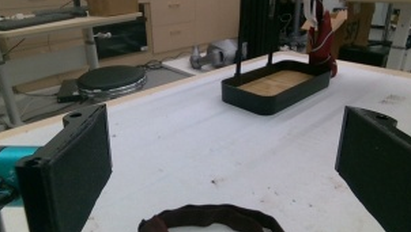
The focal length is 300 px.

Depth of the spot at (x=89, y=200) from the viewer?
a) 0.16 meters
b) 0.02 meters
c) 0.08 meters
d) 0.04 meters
c
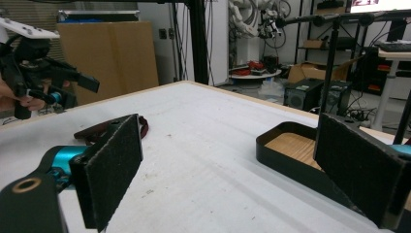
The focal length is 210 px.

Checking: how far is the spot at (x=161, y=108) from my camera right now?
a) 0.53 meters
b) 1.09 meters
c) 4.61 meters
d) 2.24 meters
a
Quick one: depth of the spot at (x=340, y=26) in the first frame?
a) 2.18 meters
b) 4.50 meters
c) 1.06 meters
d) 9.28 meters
a
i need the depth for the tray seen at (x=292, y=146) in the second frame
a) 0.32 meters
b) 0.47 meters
a
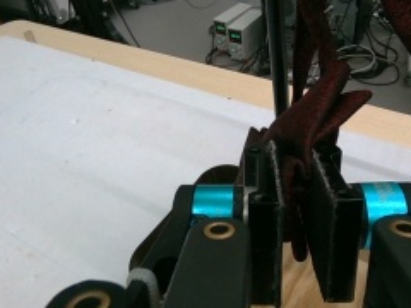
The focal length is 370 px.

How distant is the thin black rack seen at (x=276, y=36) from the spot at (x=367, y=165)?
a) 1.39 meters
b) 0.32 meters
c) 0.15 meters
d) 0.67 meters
c
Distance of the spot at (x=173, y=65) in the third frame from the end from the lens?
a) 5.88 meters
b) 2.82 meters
b
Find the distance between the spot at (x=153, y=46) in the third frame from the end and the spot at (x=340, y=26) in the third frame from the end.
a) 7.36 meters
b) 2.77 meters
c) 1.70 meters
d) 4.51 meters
c
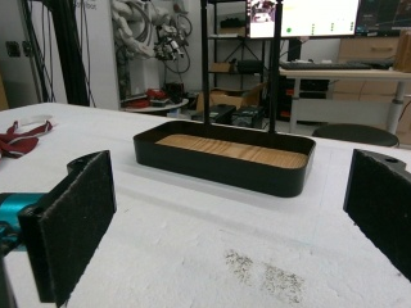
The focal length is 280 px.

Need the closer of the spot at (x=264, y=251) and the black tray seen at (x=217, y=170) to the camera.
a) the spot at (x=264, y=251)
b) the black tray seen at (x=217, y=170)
a
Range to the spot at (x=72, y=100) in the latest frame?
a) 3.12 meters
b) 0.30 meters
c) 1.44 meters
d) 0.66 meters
c
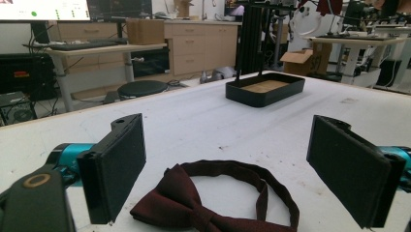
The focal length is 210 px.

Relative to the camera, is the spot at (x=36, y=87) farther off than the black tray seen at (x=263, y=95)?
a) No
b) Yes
b
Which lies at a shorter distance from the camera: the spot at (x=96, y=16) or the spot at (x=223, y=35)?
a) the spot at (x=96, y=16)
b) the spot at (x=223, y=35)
a
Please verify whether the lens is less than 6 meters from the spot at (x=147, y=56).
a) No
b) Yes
b
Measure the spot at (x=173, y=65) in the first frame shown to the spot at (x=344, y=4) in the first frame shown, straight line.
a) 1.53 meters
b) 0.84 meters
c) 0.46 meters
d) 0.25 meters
a
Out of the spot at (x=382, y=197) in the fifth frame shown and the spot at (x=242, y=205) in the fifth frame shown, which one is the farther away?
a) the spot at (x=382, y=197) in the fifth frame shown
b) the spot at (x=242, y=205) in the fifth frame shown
b
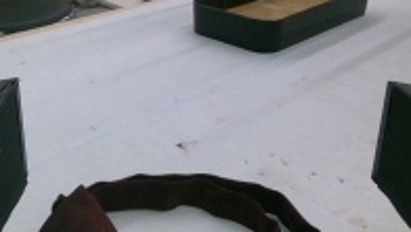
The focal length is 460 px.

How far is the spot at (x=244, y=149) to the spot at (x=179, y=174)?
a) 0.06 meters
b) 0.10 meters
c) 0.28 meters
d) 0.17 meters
a
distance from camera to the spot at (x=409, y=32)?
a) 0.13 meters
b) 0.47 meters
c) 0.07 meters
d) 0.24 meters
b
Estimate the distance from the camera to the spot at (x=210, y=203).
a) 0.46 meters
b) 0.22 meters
b
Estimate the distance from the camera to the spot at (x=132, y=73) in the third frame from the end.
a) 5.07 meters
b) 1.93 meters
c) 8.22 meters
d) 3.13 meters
d
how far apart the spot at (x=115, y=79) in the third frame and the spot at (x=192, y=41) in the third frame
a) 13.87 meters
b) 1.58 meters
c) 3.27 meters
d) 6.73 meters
b
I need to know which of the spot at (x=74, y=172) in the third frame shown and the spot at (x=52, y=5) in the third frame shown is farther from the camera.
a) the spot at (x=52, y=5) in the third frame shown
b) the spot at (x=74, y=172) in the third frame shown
a
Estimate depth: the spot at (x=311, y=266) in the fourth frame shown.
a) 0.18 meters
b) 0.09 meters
a
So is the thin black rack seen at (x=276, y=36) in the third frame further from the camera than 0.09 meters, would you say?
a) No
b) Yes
b
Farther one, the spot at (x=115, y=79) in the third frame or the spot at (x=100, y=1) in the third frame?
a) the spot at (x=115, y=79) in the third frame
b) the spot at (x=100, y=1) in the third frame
b
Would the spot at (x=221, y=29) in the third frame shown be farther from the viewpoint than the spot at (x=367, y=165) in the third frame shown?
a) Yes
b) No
a
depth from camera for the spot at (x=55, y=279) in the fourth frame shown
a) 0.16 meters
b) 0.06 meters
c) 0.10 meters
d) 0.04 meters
b
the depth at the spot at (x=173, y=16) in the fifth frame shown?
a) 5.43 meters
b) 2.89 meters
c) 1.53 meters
b
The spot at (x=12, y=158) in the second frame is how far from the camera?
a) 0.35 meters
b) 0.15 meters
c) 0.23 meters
a
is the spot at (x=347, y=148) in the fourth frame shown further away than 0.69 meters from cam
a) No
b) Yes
a
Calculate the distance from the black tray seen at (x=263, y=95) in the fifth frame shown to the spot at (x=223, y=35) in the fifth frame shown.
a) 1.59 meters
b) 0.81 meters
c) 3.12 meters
c
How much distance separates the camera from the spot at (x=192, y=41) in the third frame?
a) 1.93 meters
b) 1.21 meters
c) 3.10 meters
a
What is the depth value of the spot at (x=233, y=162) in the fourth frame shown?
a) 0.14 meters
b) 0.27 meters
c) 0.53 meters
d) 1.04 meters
b
